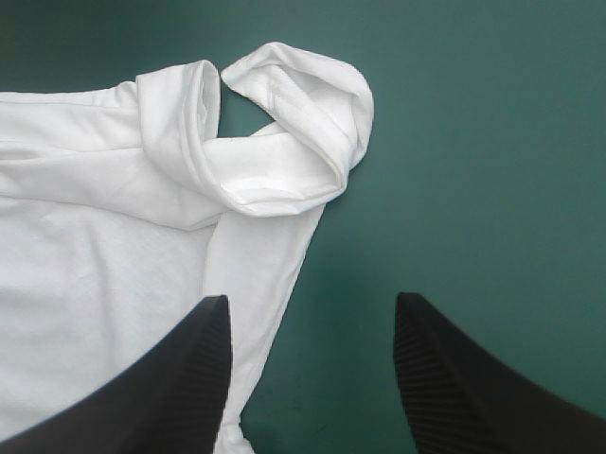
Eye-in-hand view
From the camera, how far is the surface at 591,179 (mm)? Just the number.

332

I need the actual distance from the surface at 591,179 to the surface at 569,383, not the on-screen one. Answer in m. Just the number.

0.141

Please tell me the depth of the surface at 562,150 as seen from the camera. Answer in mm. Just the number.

336

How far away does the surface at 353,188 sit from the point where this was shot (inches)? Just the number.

13.4

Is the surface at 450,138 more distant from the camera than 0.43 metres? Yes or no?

no

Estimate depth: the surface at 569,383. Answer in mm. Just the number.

316

